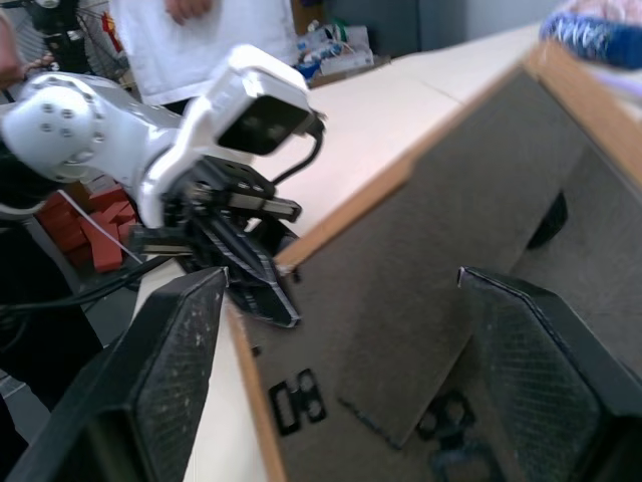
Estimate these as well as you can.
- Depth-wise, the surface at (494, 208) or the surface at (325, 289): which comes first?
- The surface at (494, 208).
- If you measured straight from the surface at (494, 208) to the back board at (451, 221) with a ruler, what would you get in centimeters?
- 1.4 centimeters.
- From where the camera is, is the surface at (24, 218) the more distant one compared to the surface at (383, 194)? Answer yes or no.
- Yes.
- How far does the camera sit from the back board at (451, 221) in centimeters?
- 13.4 centimeters.
